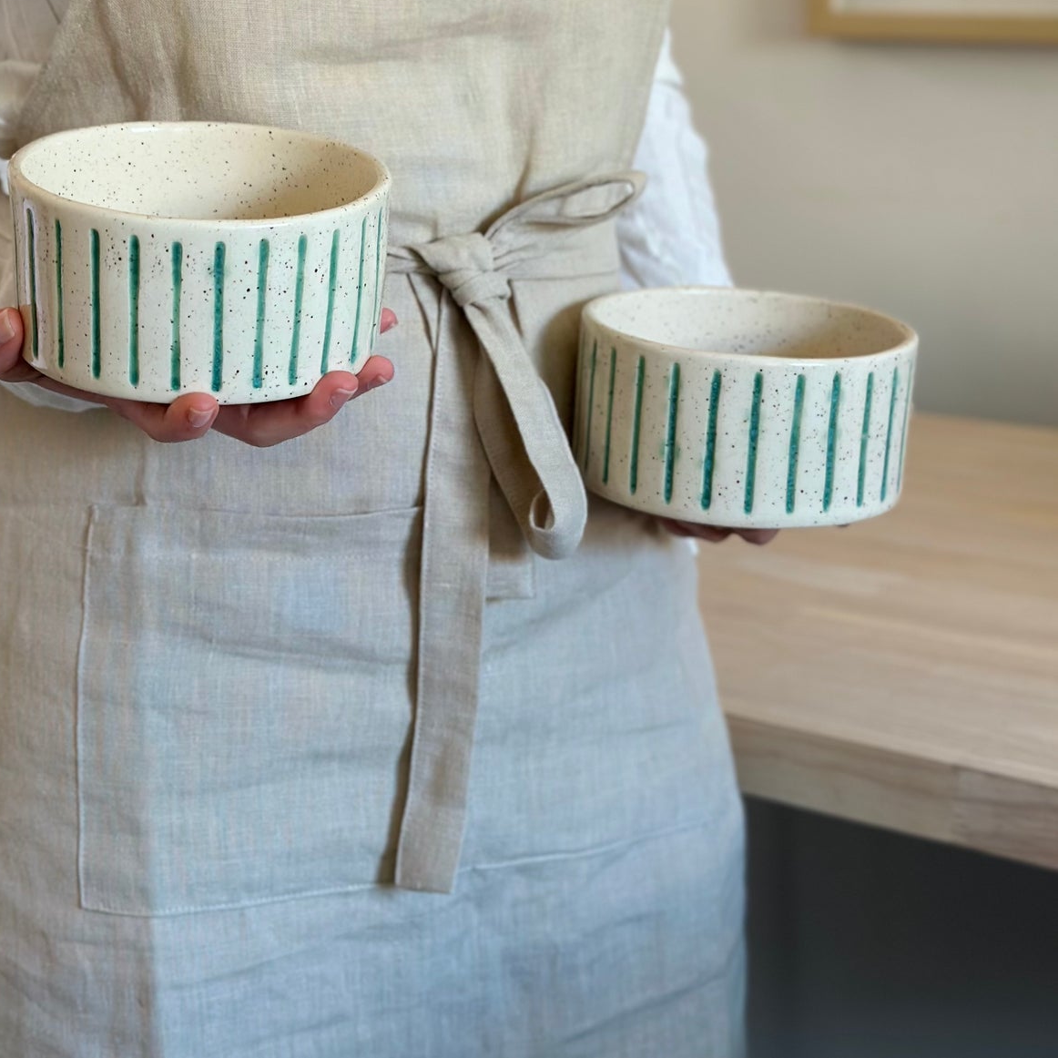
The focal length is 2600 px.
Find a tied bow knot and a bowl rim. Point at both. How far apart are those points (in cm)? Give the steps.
Tied bow knot: at (505, 351), depth ~ 120.8 cm
Bowl rim: at (179, 219), depth ~ 101.6 cm
Offset in the image plane ~ 14.7 cm
Depth offset = 120.8 - 101.6 = 19.2 cm
Distance = sqrt(offset in the image plane**2 + depth offset**2) = sqrt(14.7**2 + 19.2**2) = 24.2 cm
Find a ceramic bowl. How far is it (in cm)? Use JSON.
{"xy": [198, 258], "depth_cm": 101.4}
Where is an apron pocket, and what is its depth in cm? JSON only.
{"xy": [241, 704], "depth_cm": 119.7}
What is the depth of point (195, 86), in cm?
117.1
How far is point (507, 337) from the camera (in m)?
1.213
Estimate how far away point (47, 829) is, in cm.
119.3
